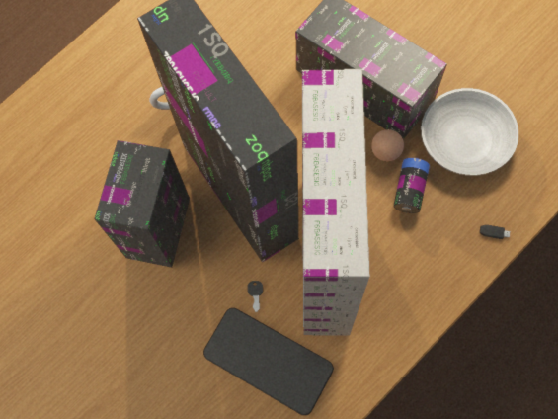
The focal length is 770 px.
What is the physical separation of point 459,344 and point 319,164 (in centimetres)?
101.0

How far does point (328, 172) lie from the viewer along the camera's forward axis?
681 millimetres

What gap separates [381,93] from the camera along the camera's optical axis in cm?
93.7

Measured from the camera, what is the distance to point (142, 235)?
2.751 feet

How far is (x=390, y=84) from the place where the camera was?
3.033 ft

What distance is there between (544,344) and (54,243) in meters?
1.041

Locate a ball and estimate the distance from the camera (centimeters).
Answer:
(387,145), 96.5 centimeters

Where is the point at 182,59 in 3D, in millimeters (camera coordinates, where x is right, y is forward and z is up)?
(-89, 706, 138)

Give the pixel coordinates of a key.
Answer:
[255, 293]

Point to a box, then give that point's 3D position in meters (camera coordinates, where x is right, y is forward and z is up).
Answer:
(333, 201), at (0.047, 0.673, 0.007)

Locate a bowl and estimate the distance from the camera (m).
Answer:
(469,131), 1.005 m

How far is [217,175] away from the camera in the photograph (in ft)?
2.815

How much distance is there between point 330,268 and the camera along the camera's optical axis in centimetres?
65.4

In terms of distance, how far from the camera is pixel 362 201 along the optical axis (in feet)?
2.205

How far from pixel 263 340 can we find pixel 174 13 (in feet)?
1.322

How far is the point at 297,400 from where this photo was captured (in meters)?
0.899

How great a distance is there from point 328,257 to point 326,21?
0.404m

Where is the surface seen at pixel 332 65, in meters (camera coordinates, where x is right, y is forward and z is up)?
(0.066, 0.963, 0.178)
